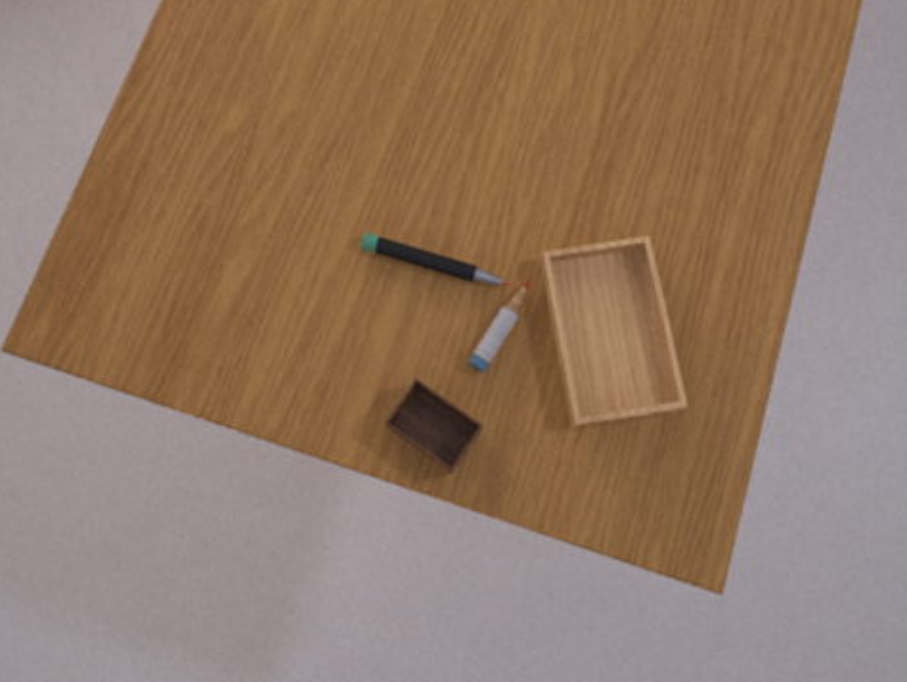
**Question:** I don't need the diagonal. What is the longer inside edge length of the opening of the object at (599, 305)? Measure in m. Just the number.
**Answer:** 0.143

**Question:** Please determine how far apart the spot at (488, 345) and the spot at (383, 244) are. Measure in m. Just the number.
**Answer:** 0.132

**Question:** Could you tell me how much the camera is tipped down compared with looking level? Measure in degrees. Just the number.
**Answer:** 80

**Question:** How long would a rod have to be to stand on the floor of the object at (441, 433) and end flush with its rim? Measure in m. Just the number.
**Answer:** 0.033

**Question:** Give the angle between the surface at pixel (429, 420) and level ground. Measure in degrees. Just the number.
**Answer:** 0

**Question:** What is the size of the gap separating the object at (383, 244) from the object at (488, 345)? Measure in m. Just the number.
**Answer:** 0.007

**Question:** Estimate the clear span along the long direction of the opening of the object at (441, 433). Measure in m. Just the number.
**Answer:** 0.065

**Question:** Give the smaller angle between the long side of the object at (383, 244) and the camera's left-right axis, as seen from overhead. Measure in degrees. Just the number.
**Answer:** 17

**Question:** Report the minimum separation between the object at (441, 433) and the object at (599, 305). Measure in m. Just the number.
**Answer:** 0.078

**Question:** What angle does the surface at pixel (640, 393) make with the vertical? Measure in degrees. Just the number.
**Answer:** 90

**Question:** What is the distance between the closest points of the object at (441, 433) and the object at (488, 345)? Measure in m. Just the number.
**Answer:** 0.040

